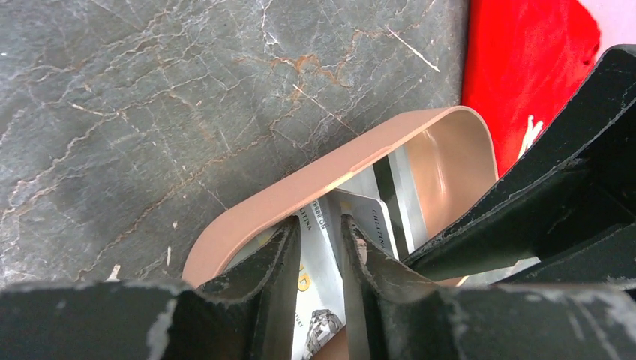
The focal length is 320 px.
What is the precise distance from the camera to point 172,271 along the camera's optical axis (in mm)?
139

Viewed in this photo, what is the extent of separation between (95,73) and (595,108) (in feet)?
0.600

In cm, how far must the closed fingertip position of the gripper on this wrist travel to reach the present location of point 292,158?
4.2

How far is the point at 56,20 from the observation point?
11.0 centimetres

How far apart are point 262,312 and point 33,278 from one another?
0.098 meters

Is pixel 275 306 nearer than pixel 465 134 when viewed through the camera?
Yes

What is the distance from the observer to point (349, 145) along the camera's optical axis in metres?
0.165

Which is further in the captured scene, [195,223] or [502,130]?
[502,130]

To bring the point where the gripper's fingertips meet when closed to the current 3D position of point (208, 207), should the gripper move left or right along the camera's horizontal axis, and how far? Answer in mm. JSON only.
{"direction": "left", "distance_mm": 50}

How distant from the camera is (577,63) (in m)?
0.413

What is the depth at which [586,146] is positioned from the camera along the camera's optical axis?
4.56 inches

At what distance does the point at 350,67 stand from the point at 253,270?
15.0cm

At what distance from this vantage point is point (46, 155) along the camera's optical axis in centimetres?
11.0

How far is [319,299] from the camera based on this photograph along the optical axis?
0.185 metres

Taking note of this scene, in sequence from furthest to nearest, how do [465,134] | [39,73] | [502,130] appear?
[502,130] → [465,134] → [39,73]

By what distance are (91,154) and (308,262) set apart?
113 millimetres

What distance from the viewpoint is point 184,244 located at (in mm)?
142

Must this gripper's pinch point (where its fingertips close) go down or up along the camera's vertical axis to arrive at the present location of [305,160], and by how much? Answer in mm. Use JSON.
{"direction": "up", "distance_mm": 30}

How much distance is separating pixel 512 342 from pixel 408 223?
192mm

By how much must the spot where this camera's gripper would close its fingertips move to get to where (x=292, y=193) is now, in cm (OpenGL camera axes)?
(-1.1, 1.4, 1.5)

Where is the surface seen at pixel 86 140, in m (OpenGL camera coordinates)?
(-0.086, 0.015, -0.117)

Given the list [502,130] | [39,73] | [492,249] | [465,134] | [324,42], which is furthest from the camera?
[502,130]

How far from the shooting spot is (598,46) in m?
0.441

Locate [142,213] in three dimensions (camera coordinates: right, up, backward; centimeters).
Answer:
(-7.3, -1.3, -13.0)

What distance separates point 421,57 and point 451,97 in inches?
1.99

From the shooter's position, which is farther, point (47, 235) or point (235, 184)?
point (235, 184)

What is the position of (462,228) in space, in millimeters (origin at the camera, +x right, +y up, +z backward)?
(58, -20, -134)
